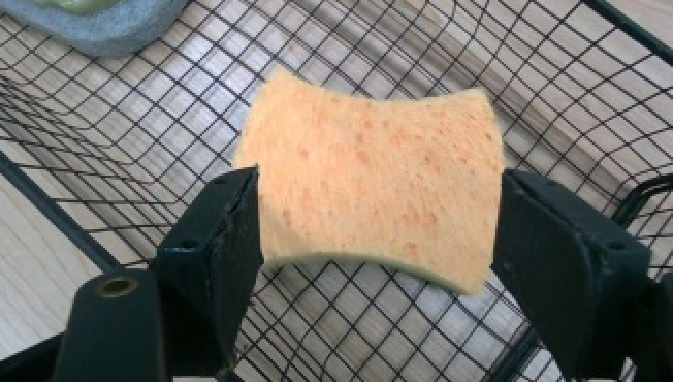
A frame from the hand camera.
- Determine whether the spot at pixel (368, 215) is positioned at a distance of less than 7 cm from the camera.
- No
- From this vantage point, how far off is the spot at pixel (141, 160)? A rough figure will do.
- 20 cm
- Distance from the spot at pixel (141, 160) to the spot at pixel (667, 215)? A rough figure will do.
- 23 cm
- How far back from the lens is the spot at pixel (93, 67)? A rough figure will do.
- 21 cm
- What is the distance between the spot at pixel (368, 215) and the spot at pixel (114, 23), measured point to point? A rough figure will do.
- 13 cm
